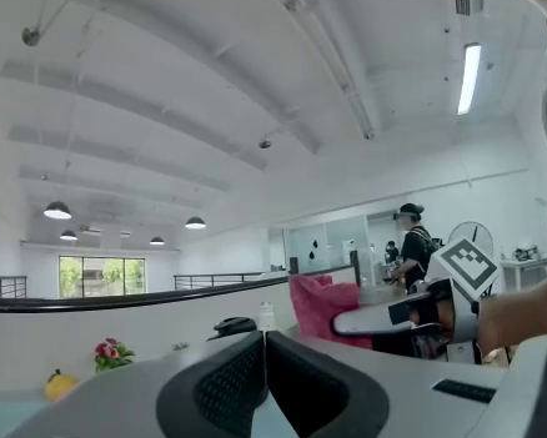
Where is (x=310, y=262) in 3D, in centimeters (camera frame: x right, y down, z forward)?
(118.7, 138.3, 587.2)

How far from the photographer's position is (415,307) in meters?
0.15

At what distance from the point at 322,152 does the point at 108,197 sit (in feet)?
19.56

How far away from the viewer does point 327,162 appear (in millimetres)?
4130

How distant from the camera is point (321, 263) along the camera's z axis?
5668 millimetres

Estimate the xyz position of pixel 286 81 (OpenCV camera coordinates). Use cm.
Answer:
(21.8, -206.3, 254.2)

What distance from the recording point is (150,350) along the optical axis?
472mm

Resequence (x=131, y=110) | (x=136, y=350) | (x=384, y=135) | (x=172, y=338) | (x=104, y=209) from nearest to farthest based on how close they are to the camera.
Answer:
(x=136, y=350) → (x=172, y=338) → (x=131, y=110) → (x=384, y=135) → (x=104, y=209)

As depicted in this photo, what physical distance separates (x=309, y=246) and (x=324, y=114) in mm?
3938

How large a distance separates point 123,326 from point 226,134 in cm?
391.7

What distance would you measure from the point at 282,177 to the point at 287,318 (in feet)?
13.22

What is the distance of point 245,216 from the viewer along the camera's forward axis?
17.282 ft

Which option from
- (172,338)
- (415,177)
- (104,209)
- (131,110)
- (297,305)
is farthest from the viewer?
(104,209)

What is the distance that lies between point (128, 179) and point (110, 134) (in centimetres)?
154.8

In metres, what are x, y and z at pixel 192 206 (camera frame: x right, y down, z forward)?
(-2.640, -0.445, 5.899)

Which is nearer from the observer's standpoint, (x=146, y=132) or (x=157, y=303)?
(x=157, y=303)

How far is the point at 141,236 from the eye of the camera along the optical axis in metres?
5.36

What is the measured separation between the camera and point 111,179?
3.88 metres

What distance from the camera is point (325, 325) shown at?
6.96 inches

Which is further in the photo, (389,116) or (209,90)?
(389,116)

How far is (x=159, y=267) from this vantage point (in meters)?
5.17

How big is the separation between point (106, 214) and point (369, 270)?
26.146ft

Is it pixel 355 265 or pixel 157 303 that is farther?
pixel 355 265
